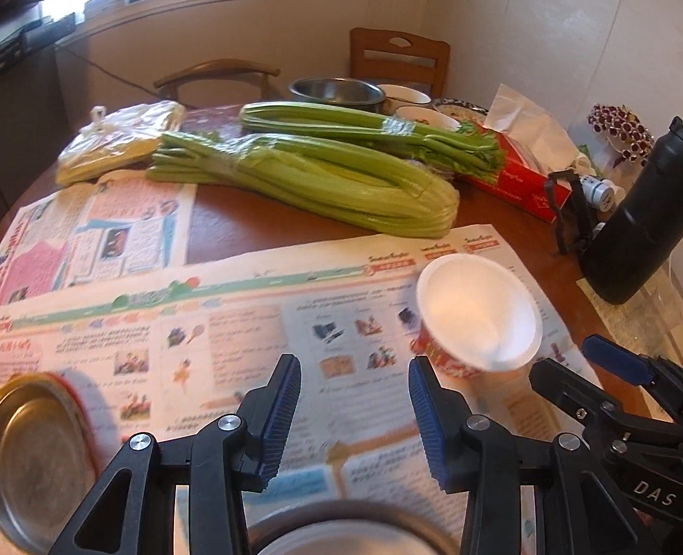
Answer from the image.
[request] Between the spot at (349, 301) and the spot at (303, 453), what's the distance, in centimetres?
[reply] 13 centimetres
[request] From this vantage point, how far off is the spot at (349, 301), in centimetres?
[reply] 27 centimetres
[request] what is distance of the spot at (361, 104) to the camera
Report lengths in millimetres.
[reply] 421 millimetres
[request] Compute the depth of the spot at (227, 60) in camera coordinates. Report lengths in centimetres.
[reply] 89 centimetres
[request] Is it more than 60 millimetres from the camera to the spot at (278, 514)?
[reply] Yes
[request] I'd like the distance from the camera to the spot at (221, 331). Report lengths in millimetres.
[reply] 231 millimetres
